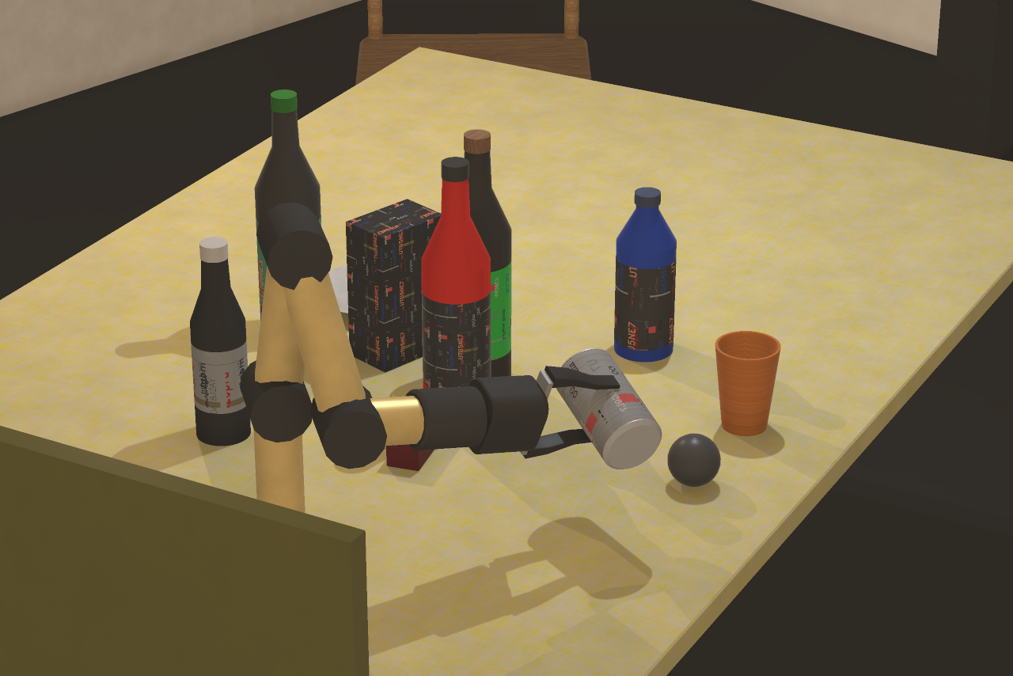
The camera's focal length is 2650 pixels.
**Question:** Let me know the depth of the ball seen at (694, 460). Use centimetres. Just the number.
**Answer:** 279

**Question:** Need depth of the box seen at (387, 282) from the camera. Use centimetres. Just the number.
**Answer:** 301

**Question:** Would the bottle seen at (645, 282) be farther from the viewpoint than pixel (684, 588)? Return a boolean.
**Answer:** true

